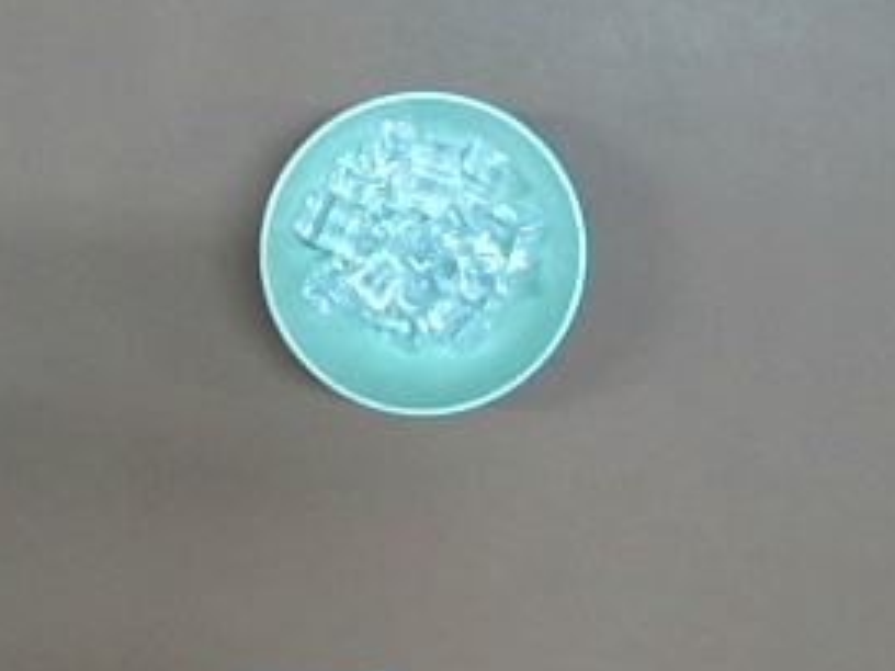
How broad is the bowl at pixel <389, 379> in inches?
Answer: 5.4 inches
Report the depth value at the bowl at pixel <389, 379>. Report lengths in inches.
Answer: 21.8 inches
